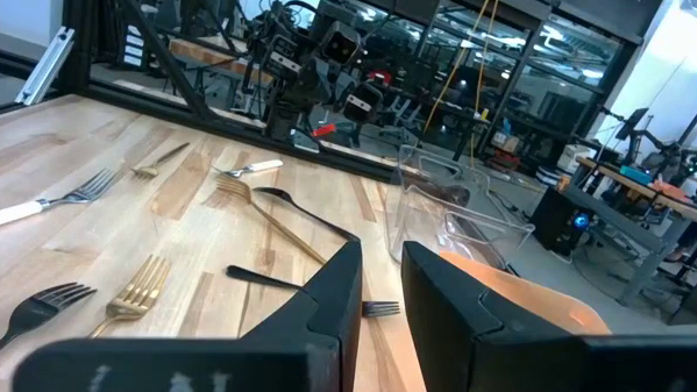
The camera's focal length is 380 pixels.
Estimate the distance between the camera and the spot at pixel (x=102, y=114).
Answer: 64.1 cm
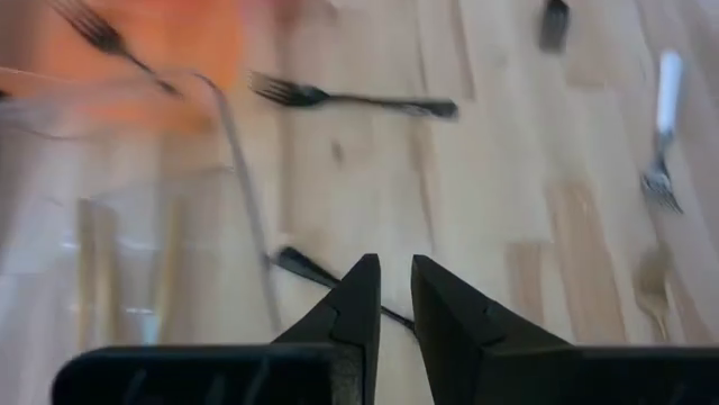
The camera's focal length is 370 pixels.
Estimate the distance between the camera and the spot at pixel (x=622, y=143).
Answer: 31.8 cm
